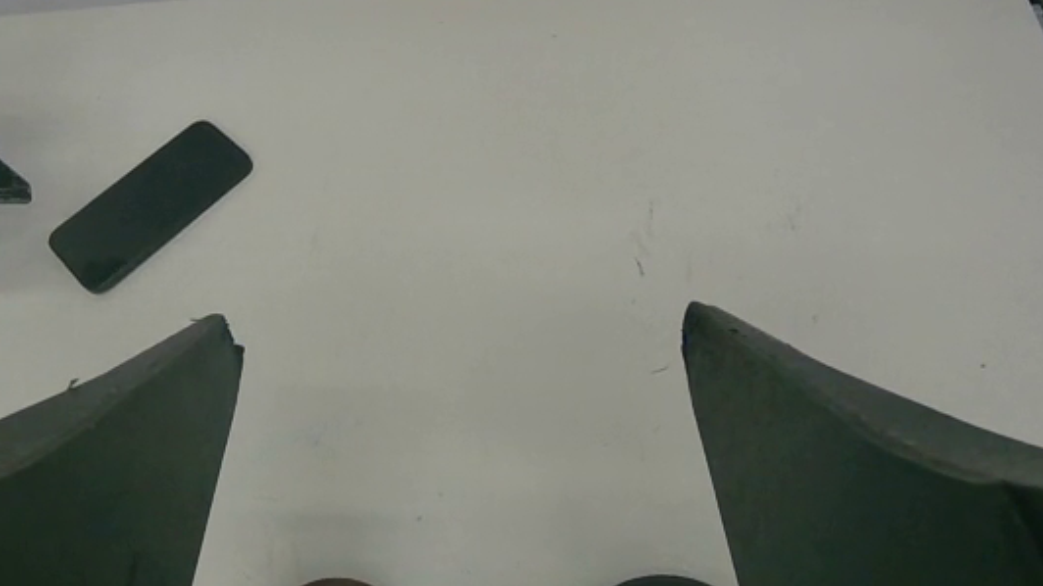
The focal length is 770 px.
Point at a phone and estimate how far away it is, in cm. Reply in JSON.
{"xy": [136, 216], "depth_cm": 55.2}
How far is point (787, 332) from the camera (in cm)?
44.6
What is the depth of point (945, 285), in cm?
44.7
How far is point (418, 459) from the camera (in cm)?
43.8
